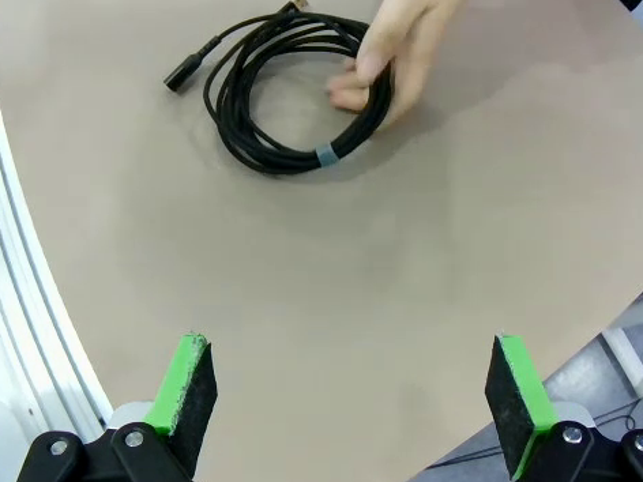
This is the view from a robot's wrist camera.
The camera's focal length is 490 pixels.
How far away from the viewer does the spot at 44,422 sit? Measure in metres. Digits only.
0.441
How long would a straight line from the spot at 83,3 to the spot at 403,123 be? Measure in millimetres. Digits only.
328
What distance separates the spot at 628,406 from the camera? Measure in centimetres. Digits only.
113.8
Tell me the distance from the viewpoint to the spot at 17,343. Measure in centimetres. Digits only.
46.3
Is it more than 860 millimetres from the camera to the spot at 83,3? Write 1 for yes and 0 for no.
0
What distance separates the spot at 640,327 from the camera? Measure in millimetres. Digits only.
1197
